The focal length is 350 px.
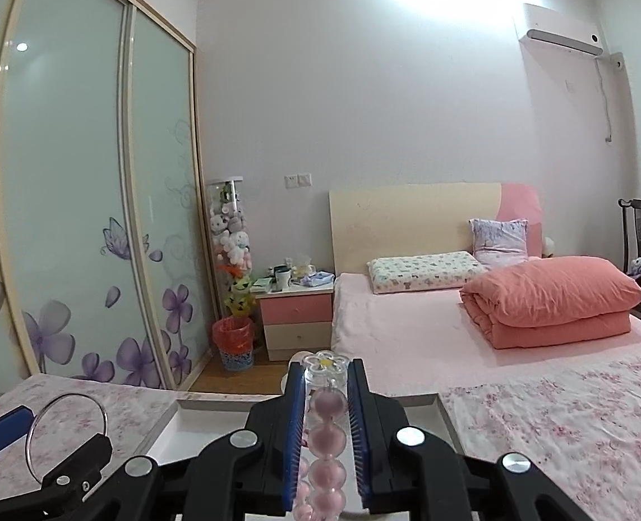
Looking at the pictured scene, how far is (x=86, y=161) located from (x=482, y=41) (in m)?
2.641

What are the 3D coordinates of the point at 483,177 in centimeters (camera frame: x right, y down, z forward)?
(113.1, -59.5, 219.1)

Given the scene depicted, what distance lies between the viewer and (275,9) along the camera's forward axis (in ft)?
6.858

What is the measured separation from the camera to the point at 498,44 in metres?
1.999

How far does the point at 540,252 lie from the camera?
207.7cm

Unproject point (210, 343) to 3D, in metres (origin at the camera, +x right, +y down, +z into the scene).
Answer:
(-0.771, 0.569, 2.287)

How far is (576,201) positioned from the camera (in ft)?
7.027

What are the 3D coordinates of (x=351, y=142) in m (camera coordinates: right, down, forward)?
(0.204, -0.796, 2.231)

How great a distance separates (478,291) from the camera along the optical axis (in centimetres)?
134.2

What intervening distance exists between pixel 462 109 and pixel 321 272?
1516mm

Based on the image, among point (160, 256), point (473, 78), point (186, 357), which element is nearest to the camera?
point (160, 256)

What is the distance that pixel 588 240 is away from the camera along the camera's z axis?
2.173 m

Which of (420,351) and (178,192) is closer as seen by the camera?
(420,351)

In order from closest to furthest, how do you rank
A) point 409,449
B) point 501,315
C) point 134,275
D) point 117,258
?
point 409,449, point 501,315, point 117,258, point 134,275

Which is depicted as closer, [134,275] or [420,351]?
[420,351]

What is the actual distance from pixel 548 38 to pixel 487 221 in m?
1.648

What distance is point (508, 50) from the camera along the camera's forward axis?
6.558ft

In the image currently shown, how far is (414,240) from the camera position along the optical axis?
221.7 centimetres

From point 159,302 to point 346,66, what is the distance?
1.928m

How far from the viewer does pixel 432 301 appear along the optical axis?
64.53 inches

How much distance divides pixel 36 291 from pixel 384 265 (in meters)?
1.780

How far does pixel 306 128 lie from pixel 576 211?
215.2 cm

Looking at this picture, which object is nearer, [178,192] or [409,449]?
[409,449]
